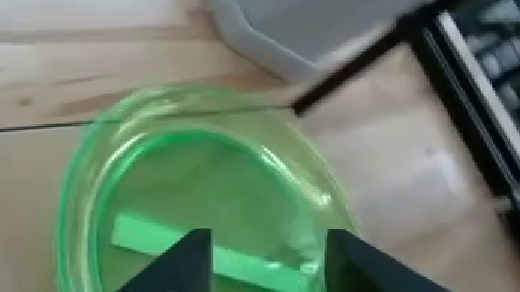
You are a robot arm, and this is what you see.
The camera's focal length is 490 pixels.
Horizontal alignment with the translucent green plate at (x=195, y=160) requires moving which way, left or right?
left
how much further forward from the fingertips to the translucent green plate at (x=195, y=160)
112 mm
